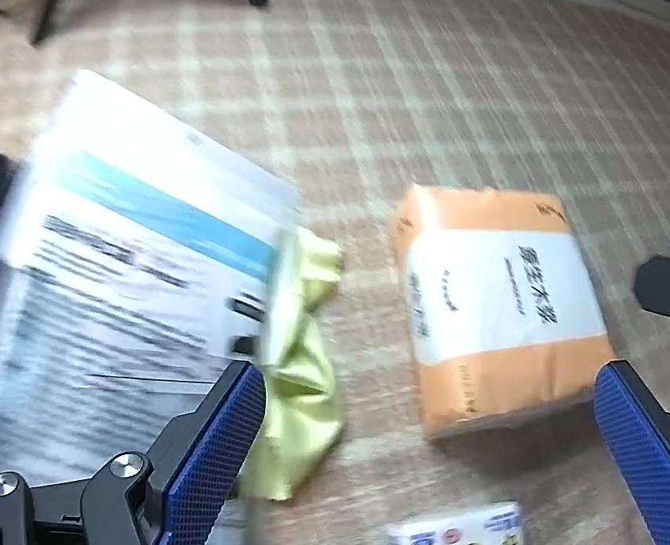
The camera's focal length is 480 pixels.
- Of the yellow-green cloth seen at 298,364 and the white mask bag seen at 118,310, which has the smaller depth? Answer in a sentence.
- Of the yellow-green cloth seen at 298,364 and the white mask bag seen at 118,310, nearest the camera position is the white mask bag.
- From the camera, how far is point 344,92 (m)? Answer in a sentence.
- In this image, the depth of point 344,92 is roughly 0.295 meters.
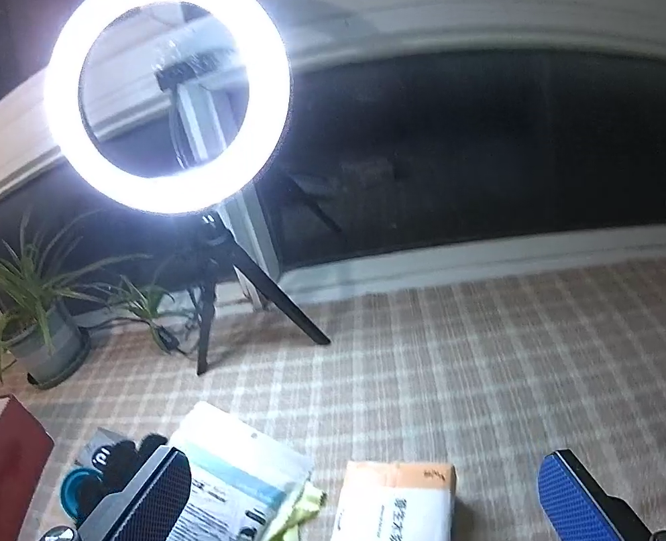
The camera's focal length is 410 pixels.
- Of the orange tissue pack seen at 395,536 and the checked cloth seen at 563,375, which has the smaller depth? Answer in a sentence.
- Of the orange tissue pack seen at 395,536 and the checked cloth seen at 563,375, nearest the camera position is the orange tissue pack.
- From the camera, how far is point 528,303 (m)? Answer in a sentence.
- In this image, the depth of point 528,303 is roughly 0.487 meters.
